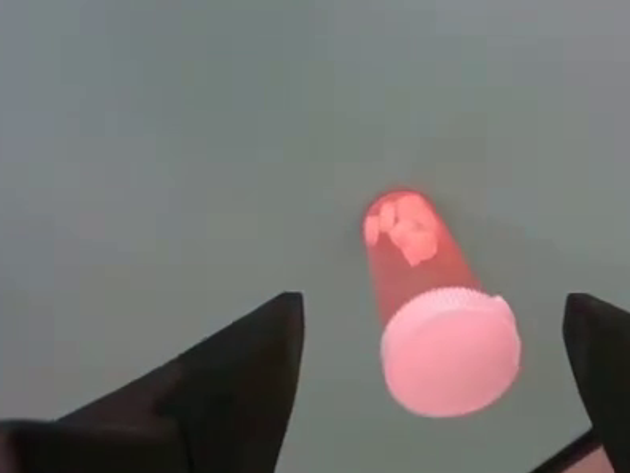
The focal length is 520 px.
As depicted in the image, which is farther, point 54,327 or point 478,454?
point 478,454

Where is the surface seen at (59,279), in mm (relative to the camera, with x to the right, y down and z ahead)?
(-67, 11, 147)

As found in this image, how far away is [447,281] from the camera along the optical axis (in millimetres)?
94

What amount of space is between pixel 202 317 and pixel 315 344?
1.36 inches

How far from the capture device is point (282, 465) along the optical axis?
0.184 m

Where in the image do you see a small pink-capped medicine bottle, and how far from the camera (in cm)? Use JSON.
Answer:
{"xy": [436, 324], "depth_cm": 8.6}

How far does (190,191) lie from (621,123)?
0.388ft

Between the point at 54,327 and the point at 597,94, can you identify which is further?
the point at 54,327

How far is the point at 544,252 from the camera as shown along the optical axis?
15.0 cm

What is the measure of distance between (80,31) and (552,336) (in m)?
0.159

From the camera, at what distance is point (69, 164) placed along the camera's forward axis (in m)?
0.134

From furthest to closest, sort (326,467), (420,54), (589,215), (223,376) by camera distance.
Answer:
(326,467), (589,215), (420,54), (223,376)

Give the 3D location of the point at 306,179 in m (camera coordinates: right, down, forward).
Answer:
(-0.002, -0.015, 0.138)

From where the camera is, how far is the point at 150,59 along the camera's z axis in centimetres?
12.4

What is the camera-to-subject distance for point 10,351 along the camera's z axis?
15.7 cm

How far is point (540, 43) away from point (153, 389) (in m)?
0.116

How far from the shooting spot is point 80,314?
0.501ft

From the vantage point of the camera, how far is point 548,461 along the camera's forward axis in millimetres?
191
